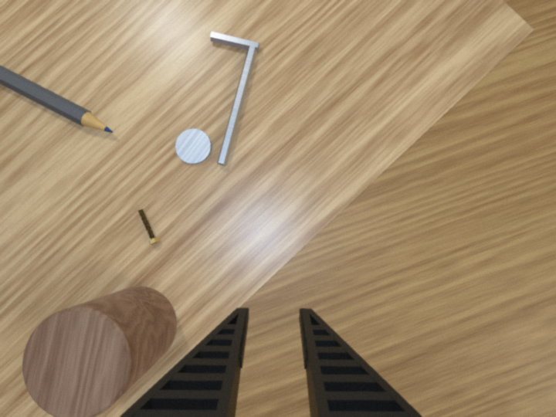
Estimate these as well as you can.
[request] So how far away from us is the cylinder at pixel 96,350 in this picture (inches)?
[reply] Roughly 5.1 inches
[request] Is distance camera to the bolt at pixel 148,228 smaller than 5 inches? Yes or no?
[reply] No
[request] depth of the coin at pixel 193,146
(in inches)
[reply] Roughly 7.5 inches
[request] What is the depth value of the hex key at pixel 240,89 (inches)?
[reply] Roughly 7.5 inches
[request] Tell me the distance from the viewpoint to point 435,157. (in inches)
[reply] Roughly 7.5 inches
[request] Checking: how far is point 311,219 from my camera right now (inches)?
[reply] Roughly 7.4 inches
[request] What's the range from the camera to point 424,369 (inches)?
[reply] Roughly 7.2 inches
[request] Distance between point 435,157 and the hex key at pixel 240,89 please
(in inches)
[reply] Roughly 4.4 inches
